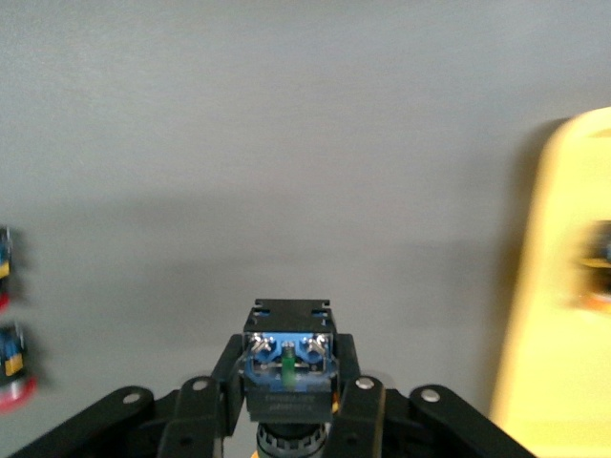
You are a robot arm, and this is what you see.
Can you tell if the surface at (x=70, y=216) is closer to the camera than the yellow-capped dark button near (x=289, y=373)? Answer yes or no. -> no
